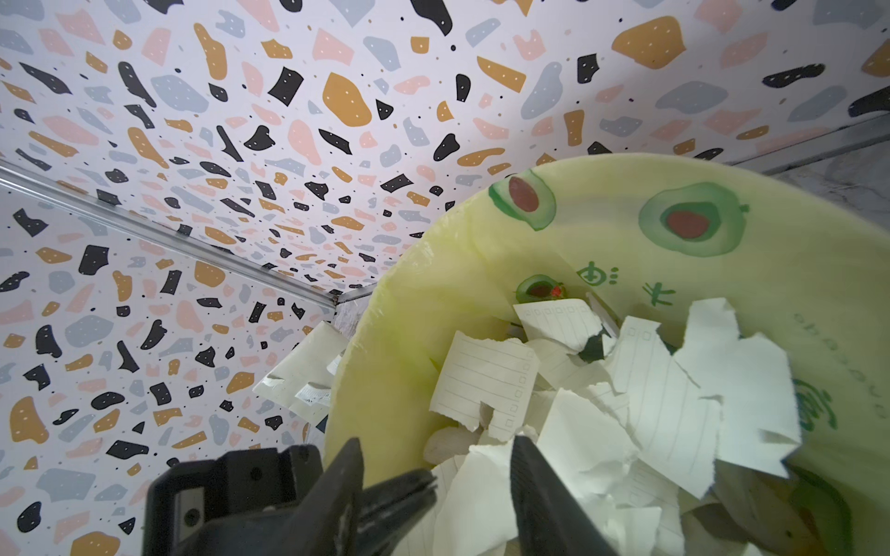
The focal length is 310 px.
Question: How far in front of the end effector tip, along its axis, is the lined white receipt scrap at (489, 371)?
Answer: ~0.119 metres

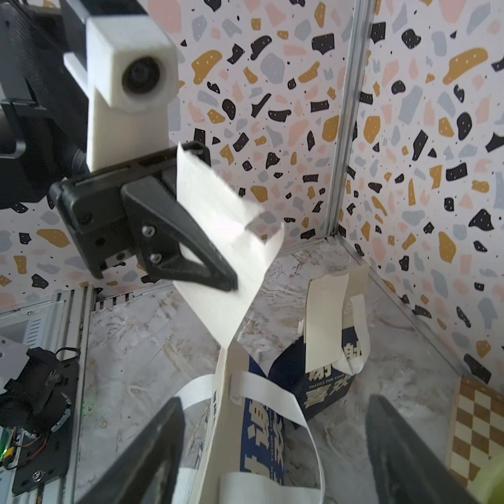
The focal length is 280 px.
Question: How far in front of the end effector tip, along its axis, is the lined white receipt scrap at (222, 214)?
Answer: ~0.078 metres

